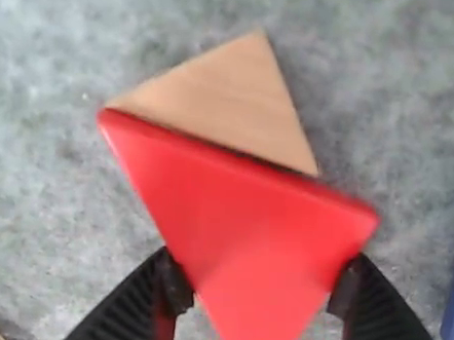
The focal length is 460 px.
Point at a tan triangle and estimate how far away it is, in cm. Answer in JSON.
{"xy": [226, 98], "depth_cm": 10.0}
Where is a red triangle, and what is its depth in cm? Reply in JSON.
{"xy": [263, 238], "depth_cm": 11.0}
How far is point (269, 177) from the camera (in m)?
0.102
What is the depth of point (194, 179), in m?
0.102
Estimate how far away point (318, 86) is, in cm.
10.2
